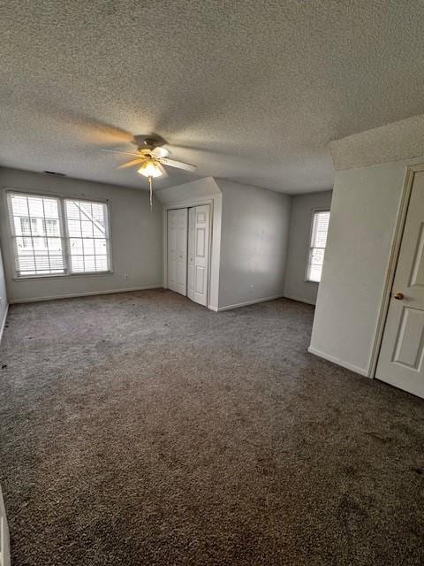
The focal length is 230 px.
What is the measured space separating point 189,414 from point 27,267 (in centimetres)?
448

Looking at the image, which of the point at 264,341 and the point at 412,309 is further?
the point at 264,341

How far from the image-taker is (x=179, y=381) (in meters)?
2.38

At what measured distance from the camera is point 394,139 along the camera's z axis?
6.92 ft

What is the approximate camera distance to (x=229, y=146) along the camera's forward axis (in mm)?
2666

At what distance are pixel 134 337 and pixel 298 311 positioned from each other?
10.7ft

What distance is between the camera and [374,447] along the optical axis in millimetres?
1723

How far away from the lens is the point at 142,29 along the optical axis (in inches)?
46.7

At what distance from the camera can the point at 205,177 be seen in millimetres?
4078

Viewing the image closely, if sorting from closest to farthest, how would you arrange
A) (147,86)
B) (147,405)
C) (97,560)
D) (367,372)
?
1. (97,560)
2. (147,86)
3. (147,405)
4. (367,372)

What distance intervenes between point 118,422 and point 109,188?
4.79 m

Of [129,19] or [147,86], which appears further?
[147,86]

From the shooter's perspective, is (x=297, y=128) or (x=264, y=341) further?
(x=264, y=341)

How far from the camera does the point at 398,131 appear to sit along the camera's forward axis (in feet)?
6.66

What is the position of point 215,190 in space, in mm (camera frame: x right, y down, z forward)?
(73, -1690, 4273)

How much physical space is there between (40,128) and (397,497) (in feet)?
13.6

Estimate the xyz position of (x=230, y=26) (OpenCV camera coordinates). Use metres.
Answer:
(0.09, -1.26, 1.15)

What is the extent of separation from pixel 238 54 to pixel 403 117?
151 centimetres

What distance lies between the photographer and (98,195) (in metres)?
5.01

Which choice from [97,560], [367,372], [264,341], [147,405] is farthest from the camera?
[264,341]

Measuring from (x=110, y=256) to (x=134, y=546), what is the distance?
509cm

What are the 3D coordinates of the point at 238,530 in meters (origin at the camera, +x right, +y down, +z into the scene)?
(0.14, 1.25, 1.18)

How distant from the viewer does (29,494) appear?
4.26ft
